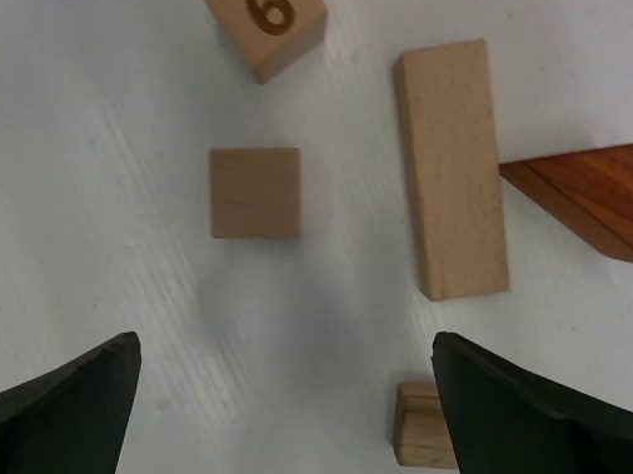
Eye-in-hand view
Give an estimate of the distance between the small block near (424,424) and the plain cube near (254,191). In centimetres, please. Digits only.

11.0

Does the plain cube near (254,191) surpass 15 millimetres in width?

yes

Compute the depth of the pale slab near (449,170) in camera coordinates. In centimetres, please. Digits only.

17.5

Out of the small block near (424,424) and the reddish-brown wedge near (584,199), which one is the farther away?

small block

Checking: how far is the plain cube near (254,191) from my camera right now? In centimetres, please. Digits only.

16.3

